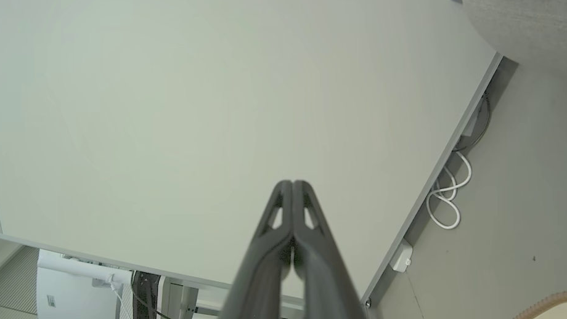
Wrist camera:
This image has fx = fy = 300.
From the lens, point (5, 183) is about 84 centimeters away.
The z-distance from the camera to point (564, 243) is 48 centimeters.
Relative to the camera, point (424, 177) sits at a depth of 80 centimeters.
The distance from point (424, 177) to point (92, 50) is 87 centimeters.
